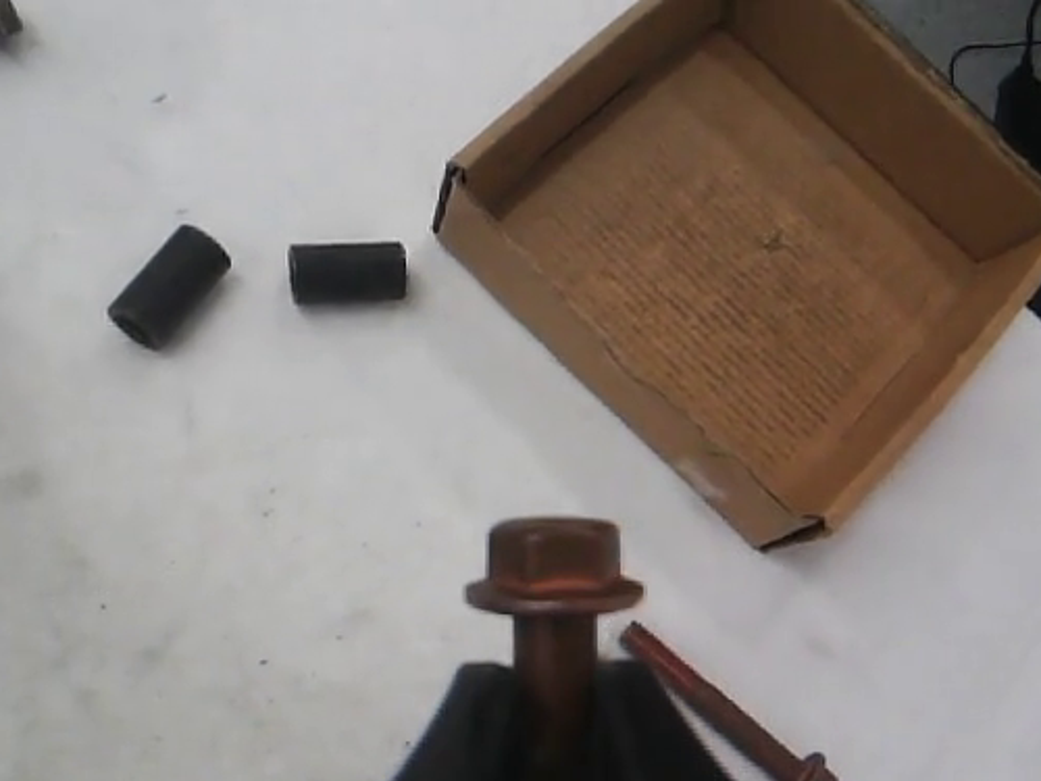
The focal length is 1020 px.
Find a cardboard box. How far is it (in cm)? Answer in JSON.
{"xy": [744, 213], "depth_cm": 36.1}
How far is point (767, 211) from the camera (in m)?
0.364
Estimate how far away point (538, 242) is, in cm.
33.7
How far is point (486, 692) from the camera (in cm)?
10.6
